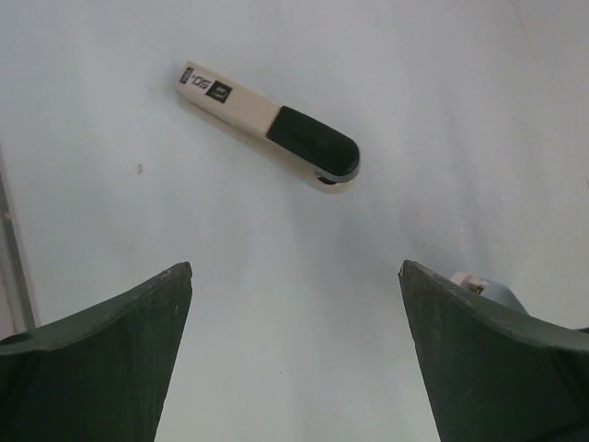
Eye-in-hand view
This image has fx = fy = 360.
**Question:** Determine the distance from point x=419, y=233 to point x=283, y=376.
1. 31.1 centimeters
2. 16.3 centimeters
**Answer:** 2

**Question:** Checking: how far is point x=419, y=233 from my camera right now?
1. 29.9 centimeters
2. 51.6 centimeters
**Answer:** 1

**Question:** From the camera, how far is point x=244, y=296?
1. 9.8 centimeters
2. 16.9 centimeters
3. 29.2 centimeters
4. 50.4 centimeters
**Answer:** 3

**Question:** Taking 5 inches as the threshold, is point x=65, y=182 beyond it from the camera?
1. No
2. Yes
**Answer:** 2

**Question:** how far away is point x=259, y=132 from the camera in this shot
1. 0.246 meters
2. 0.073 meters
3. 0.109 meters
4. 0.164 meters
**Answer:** 1

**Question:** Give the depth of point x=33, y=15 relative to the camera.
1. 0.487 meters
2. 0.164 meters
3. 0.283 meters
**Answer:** 3

